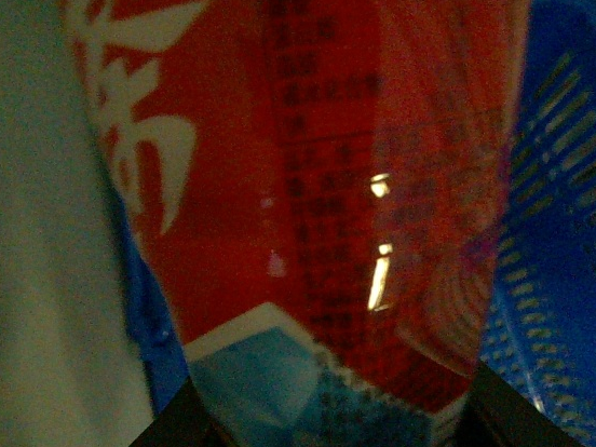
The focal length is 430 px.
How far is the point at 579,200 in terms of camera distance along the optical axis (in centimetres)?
35.5

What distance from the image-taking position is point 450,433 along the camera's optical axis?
69 mm

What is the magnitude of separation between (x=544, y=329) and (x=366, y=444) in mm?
436

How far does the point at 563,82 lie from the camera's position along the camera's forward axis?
343 millimetres

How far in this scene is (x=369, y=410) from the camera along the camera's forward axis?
0.060 meters

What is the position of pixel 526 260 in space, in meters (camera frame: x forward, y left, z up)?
(0.425, -0.228, -0.037)

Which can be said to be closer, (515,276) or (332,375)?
(332,375)

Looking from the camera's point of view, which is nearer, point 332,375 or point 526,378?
point 332,375

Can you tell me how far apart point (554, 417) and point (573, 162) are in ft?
0.866

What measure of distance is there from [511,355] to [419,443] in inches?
18.01

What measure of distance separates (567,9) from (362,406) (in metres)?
0.366

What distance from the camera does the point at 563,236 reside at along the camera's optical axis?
37.8 cm

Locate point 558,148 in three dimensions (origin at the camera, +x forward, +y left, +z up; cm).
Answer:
(36.4, -22.3, 6.4)

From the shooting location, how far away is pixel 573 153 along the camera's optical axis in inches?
13.78

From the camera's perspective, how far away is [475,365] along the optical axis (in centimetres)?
7.3

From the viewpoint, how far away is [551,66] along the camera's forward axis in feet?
1.141

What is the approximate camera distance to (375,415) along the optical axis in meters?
0.060

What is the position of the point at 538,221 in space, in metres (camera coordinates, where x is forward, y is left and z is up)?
(0.401, -0.226, 0.001)

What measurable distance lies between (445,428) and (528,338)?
0.441m

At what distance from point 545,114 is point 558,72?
0.038 meters

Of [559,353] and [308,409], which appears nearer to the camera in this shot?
[308,409]
